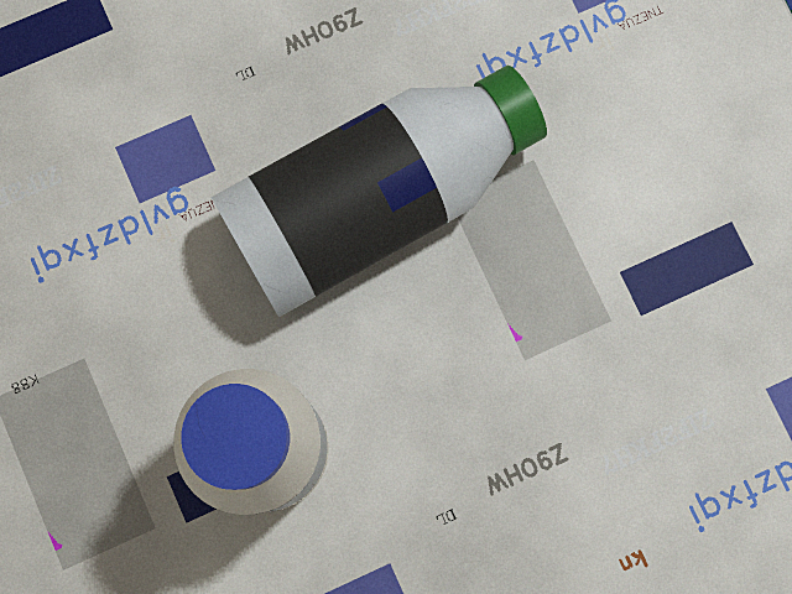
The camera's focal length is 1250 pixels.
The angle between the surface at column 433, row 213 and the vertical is 27 degrees.
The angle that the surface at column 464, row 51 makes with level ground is 0 degrees.
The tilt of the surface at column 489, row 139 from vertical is 51 degrees.
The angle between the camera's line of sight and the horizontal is 81 degrees.
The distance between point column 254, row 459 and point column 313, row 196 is 4.3 inches.
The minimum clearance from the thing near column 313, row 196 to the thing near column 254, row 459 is 0.9 inches.
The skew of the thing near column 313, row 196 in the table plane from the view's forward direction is 55 degrees.
